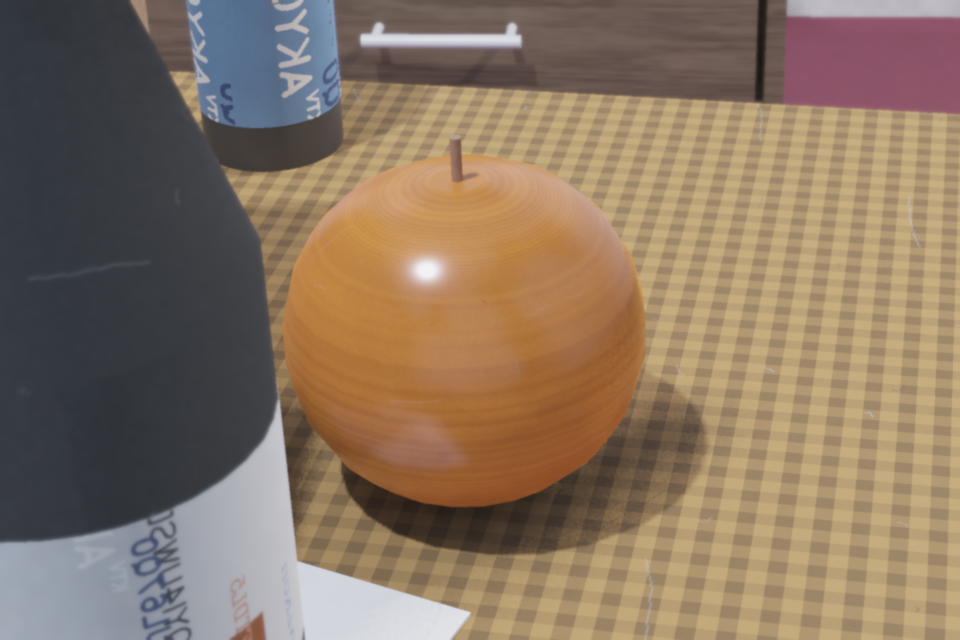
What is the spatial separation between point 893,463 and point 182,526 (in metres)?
0.24

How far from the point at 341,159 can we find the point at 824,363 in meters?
0.18

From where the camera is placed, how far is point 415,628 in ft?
1.35

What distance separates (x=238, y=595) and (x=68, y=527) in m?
0.03

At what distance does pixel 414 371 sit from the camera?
0.41 m

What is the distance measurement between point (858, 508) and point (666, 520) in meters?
0.04

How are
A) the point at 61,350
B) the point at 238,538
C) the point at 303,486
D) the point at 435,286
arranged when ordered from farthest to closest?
the point at 303,486 > the point at 435,286 > the point at 238,538 > the point at 61,350

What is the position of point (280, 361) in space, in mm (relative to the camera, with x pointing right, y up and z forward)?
(-52, -11, 507)

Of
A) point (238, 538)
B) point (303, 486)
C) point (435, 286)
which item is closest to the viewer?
point (238, 538)

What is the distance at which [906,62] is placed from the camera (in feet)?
8.44

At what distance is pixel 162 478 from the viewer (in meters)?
0.25

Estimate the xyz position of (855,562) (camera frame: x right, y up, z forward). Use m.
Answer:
(0.082, -0.053, 0.426)

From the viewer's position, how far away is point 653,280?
0.54m

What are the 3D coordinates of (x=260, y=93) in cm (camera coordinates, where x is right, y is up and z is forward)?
(-6.6, 6.8, 58.9)

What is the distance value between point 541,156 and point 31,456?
1.228 feet

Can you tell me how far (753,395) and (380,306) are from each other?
119mm

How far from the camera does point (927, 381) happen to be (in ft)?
1.60

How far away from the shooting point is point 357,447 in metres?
0.42

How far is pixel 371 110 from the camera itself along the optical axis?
0.64 meters

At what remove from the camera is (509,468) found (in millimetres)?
418

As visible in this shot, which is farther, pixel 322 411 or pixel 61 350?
pixel 322 411

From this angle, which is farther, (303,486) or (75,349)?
(303,486)
